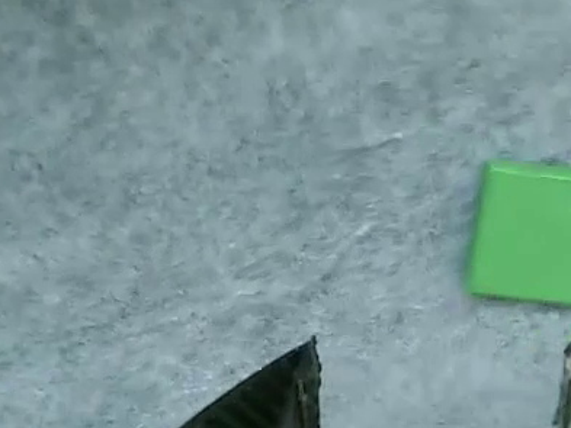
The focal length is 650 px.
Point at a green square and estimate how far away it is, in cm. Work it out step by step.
Position in the image: (547, 235)
Endpoints: (535, 299), (558, 167)
Size in pixels = sqrt((558 - 535)^2 + (299 - 167)^2) = 134 px
Real size ≈ 3.5 cm
Distance from the camera = focal length * real size / size in pixels = 650 * 3.5 / 134 = 17.0 cm
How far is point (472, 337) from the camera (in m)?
0.189
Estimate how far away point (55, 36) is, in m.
0.162
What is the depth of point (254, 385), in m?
0.115
